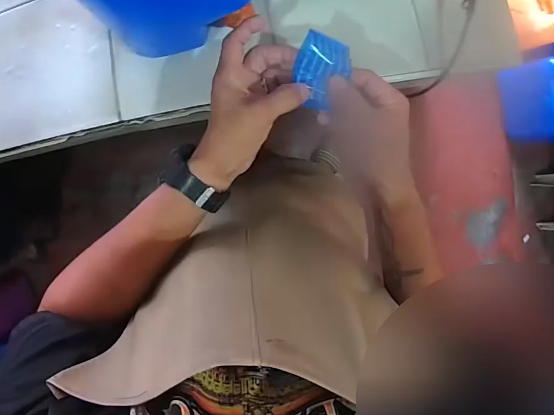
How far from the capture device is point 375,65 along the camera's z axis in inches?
18.05

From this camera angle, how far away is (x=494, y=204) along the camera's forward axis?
5.041 ft

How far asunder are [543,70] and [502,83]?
21.7 cm

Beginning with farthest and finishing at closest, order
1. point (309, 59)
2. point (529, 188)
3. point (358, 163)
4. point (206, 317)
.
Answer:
point (529, 188), point (358, 163), point (309, 59), point (206, 317)

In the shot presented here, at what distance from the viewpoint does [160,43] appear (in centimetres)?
39.8

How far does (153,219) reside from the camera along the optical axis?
13.39 inches

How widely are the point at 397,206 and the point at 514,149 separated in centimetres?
147.4

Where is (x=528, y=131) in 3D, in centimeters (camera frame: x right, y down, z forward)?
(101.4, -27.4, 127.7)

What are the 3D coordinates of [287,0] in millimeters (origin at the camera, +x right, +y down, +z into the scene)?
(15, -258, 430)

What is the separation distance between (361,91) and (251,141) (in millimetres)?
119

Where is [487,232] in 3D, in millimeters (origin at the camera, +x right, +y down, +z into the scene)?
(954, 138, 1554)

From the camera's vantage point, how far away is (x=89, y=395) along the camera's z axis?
0.201 metres

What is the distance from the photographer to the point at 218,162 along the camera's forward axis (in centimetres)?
32.4

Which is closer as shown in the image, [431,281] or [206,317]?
[206,317]

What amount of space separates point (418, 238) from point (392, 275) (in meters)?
0.055

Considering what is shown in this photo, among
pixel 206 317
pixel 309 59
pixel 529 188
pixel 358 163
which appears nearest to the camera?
pixel 206 317

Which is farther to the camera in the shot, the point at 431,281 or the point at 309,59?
the point at 431,281

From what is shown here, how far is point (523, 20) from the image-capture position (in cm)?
113.0

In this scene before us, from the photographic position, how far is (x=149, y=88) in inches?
16.71

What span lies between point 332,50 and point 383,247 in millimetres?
210

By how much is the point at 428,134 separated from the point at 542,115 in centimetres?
48.8

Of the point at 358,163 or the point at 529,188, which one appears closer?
the point at 358,163

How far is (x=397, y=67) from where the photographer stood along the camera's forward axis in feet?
1.508
